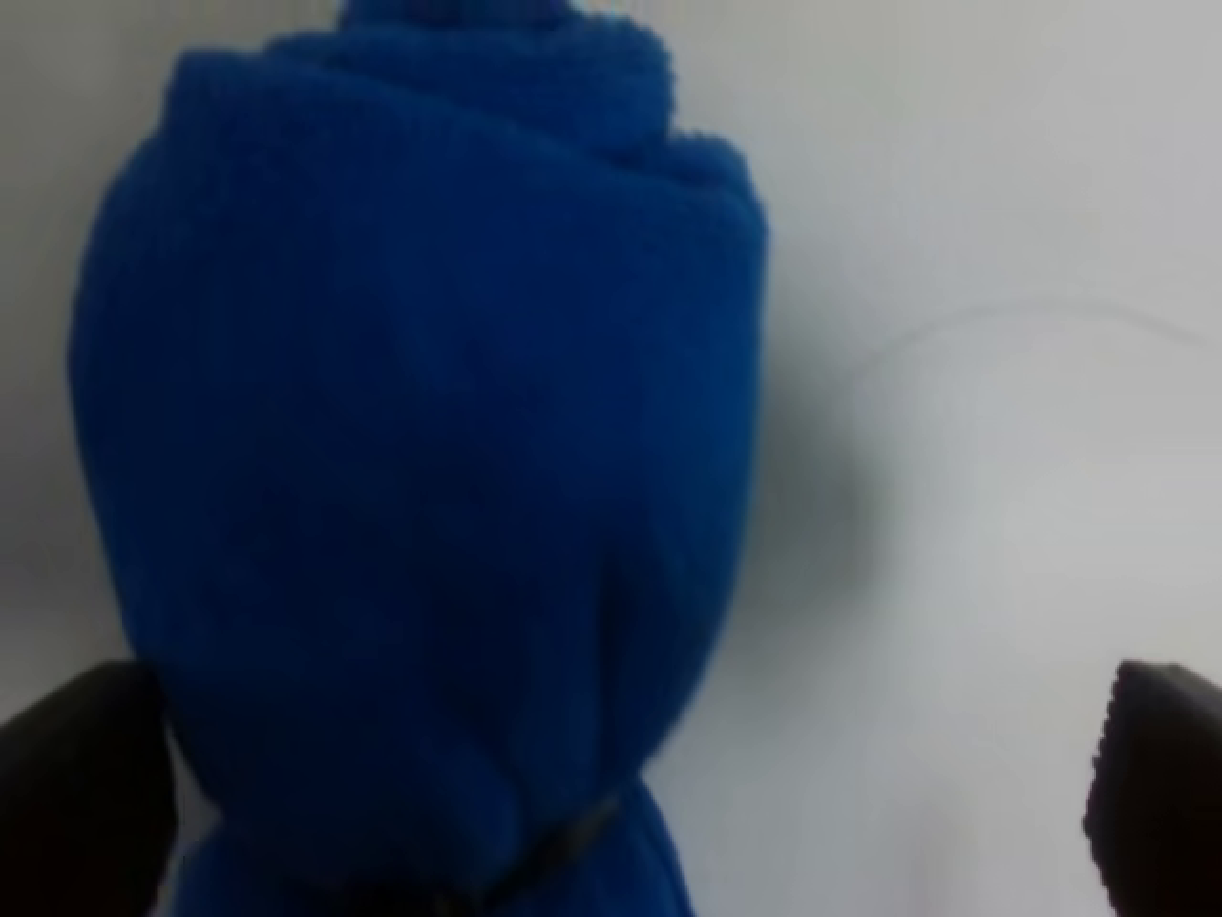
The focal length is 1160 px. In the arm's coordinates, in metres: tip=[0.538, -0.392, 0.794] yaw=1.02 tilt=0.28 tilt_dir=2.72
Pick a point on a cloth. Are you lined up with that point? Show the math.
Cloth: pixel (413, 354)
Going straight down, the gripper lands at: (632, 634)
Gap right in the image ≈ -0.020 m
Gap up in the image ≈ 0.040 m
Image right, in the arm's axes = (cos(yaw), sin(yaw)) = (cos(1.02), sin(1.02)) = (0.523, 0.852)
Image up, in the arm's axes = (-sin(yaw), cos(yaw)) = (-0.852, 0.523)
Move = gap right × image right + gap up × image up = -0.020 × (0.523, 0.852) + 0.040 × (-0.852, 0.523) = (-0.045, 0.004) m
Goal = tip + move = (0.538, -0.392) + (-0.045, 0.004) = (0.493, -0.388) m
Length of the move = √((-0.045)² + 0.004²) = 0.045 m
Lined up (within 0.02 m)? 0.045 ≥ 0.02, so no
